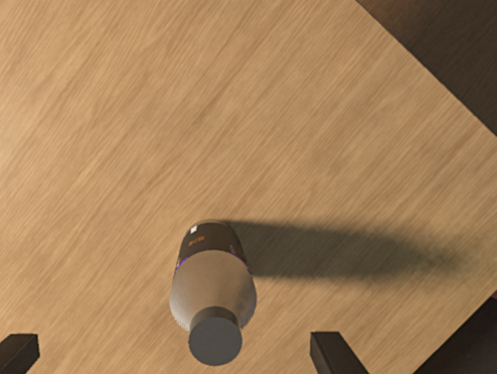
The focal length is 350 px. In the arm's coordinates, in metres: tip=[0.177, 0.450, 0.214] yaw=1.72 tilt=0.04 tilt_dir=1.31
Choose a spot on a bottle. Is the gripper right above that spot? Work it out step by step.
Bottle: at (212, 291)
Spot straight below the gripper: (194, 211)
Error right in the picture: about 0.015 m
Error up in the picture: about -0.021 m
Picture right, in the arm's axes = (cos(yaw), sin(yaw)) = (cos(1.72), sin(1.72)) = (-0.149, 0.989)
Picture up, in the arm's axes = (-sin(yaw), cos(yaw)) = (-0.989, -0.149)
Move = error right * picture right + error up * picture up = 0.015 * (-0.149, 0.989) + (-0.021) * (-0.989, -0.149) = (0.019, 0.018) m
Goal = tip + move = (0.177, 0.450) + (0.019, 0.018) = (0.196, 0.468) m
Length of the move = sqrt(0.019^2 + 0.018^2) = 0.026 m
Lined up (within 0.02 m)? 0.026 >= 0.02, so no
